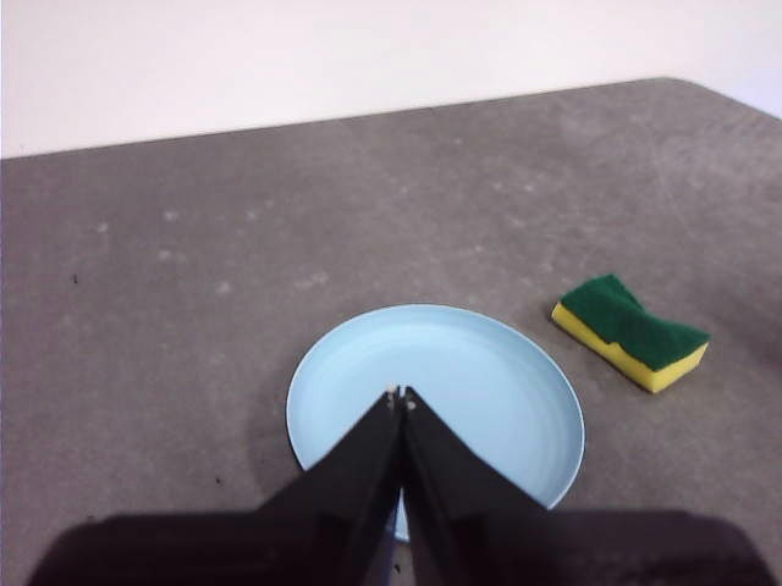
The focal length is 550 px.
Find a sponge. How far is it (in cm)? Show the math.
Location: (655, 350)
Opposite edges: (609, 361), (643, 309)
Span in pixels = √((643 - 609)² + (361 - 309)²) = 62 px
True span ≈ 5.0 cm
Distance = focal length · true span / span in pixels = 550 · 5.0 / 62 = 44.4 cm
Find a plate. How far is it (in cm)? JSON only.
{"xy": [484, 377], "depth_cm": 42.5}
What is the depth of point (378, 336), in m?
0.443
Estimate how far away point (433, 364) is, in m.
0.434
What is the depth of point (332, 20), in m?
0.729
